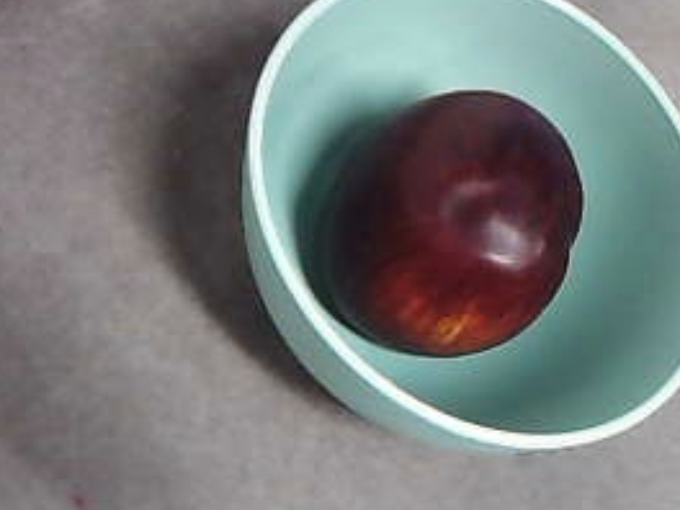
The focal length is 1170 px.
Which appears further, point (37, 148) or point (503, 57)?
point (503, 57)

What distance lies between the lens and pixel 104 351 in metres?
0.281

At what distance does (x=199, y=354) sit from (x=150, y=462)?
0.099ft

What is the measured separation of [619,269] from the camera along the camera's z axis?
310 mm

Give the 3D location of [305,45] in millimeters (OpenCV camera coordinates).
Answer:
(-8, -48, 279)

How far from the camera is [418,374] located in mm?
304

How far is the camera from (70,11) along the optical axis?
0.314 m

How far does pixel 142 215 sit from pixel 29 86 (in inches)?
1.60

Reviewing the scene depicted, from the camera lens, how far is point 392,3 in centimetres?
29.5

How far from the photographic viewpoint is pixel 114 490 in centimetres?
26.9

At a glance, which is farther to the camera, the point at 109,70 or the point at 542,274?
the point at 109,70

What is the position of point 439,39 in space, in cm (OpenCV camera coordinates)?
(2.6, -5.5, 31.1)

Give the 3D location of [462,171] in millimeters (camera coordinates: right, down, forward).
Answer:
(28, -19, 269)

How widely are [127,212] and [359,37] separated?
7.1cm

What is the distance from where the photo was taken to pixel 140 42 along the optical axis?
0.318m

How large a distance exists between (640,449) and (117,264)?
0.496 feet

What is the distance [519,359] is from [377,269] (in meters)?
0.055

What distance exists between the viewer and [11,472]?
263mm

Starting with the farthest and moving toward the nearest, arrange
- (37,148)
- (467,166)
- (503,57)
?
(503,57) > (37,148) > (467,166)

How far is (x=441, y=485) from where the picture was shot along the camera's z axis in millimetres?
298

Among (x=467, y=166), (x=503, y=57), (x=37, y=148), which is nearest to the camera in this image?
(x=467, y=166)

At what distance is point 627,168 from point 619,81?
0.075ft
